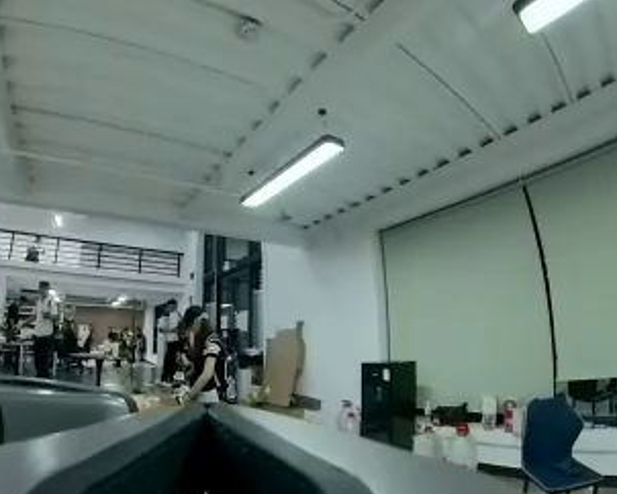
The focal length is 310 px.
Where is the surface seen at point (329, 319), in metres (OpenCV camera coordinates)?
(0.327, 1.030, 4.452)

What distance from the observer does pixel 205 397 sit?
222.5 cm

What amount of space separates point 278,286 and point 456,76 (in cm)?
414.6

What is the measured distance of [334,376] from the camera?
417.8 cm

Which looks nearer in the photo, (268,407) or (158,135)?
(158,135)

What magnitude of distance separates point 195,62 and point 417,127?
75.65 inches

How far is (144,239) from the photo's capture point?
552.4cm

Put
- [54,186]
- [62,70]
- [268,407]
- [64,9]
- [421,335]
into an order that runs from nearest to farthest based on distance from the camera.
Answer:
[64,9] < [62,70] < [54,186] < [421,335] < [268,407]

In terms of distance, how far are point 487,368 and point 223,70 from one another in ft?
11.56

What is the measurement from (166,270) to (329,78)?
5103mm

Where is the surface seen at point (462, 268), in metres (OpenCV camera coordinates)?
(1.691, 0.222, 3.401)

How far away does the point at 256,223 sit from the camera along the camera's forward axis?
4392 mm

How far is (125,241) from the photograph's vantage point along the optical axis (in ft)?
17.45

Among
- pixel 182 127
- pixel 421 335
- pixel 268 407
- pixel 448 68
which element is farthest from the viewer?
pixel 268 407

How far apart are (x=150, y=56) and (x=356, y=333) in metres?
3.77

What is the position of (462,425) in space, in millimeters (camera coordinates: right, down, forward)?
(1465, 1556, 2574)

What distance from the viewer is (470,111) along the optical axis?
8.198 ft

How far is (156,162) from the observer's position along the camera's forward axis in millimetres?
2715

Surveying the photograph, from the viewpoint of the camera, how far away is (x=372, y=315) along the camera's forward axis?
12.997 feet

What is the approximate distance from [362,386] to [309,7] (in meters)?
3.24

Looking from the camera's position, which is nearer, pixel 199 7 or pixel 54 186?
pixel 199 7

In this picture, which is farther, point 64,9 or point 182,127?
point 182,127

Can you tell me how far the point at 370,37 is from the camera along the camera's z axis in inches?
61.16
